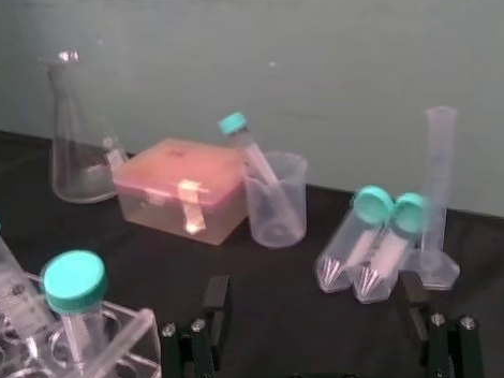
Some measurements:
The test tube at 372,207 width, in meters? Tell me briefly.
The span of the test tube at 372,207 from edge to edge is 0.031 meters.
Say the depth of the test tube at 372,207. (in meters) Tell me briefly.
The test tube at 372,207 lies at roughly 0.391 meters from the camera.
